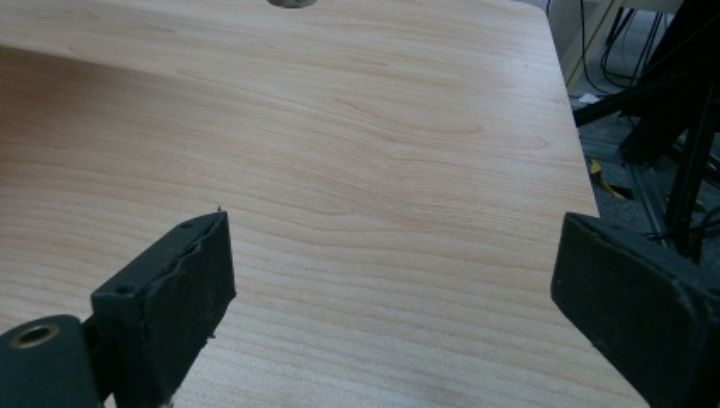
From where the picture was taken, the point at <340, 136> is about 23.5 cm away.
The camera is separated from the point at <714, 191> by 137.2 cm.
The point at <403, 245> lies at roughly 18.4 cm from the camera.
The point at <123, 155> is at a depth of 21.2 cm.
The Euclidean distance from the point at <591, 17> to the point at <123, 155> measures 201.7 cm.
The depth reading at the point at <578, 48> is 174.1 cm.
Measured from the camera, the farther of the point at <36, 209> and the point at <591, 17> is the point at <591, 17>.
